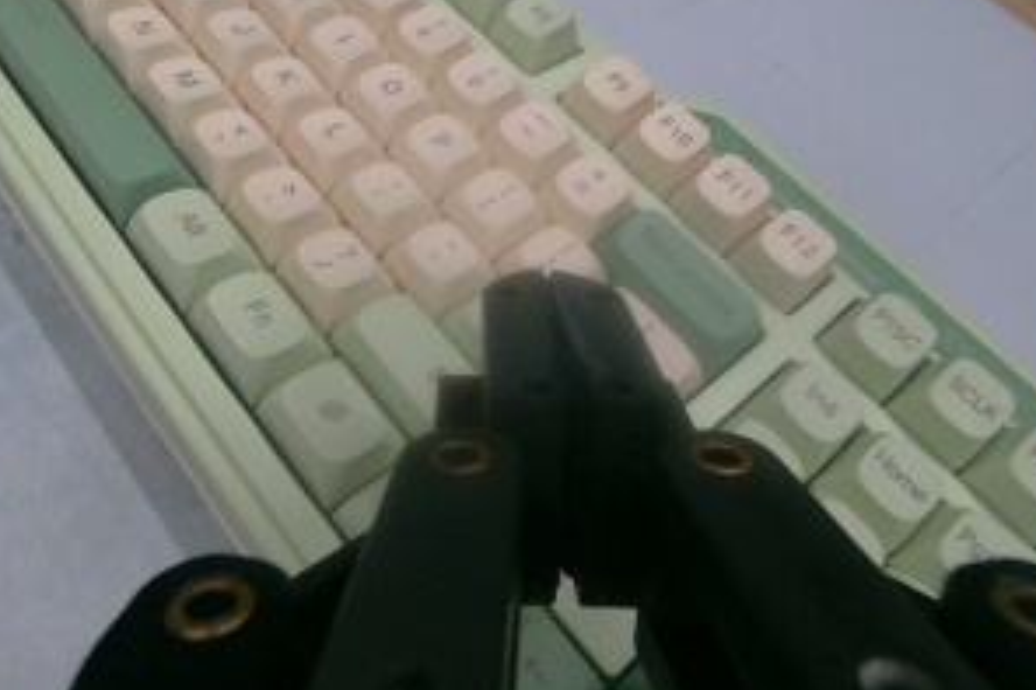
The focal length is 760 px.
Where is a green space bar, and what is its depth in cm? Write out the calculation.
Pixel: (124, 159)
Opposite edges: (5, 66), (71, 19)
Span in the image = √((71 - 5)² + (66 - 19)²) = 81 px
Physical span ≈ 1.7 cm
Distance = focal length × physical span / span in the image = 760 × 1.7 / 81 = 16.0 cm
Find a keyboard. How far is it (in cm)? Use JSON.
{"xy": [309, 124], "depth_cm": 16.3}
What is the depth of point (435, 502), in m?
0.067
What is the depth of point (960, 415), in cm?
14.9
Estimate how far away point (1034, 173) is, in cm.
27.3
